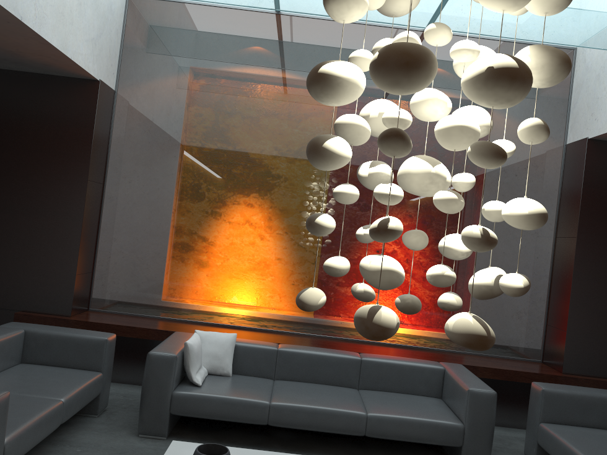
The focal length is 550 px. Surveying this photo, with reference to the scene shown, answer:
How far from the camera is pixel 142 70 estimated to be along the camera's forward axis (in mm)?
6026

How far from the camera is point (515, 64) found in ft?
3.92

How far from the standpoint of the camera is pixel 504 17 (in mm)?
5128

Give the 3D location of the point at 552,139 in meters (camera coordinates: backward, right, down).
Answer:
(-6.05, 2.74, -0.97)

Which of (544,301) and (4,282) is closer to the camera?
(4,282)

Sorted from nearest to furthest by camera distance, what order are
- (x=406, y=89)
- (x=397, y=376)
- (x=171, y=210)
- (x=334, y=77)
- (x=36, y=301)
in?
(x=406, y=89) < (x=334, y=77) < (x=397, y=376) < (x=36, y=301) < (x=171, y=210)

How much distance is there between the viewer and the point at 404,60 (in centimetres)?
117

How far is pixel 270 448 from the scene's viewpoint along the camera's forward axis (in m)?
4.31

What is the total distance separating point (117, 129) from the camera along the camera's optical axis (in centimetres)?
601

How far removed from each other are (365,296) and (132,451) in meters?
2.98

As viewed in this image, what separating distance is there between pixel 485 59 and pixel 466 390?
3.57m

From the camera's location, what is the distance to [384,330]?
3.91 ft

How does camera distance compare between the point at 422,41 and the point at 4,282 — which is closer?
the point at 4,282

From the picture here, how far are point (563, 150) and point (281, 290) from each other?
136 inches

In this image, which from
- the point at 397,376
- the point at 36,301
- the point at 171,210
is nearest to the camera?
the point at 397,376

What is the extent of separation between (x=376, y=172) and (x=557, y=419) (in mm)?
3814

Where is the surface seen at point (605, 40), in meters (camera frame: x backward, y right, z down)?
(-5.13, 2.83, -1.75)

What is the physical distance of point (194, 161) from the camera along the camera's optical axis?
6016mm

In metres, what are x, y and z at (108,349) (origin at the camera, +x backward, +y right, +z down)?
(-4.56, -1.61, 1.01)

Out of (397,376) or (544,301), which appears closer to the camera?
(397,376)

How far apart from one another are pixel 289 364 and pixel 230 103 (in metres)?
2.91

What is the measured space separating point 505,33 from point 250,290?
11.9ft

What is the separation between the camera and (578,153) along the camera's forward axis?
5738 mm
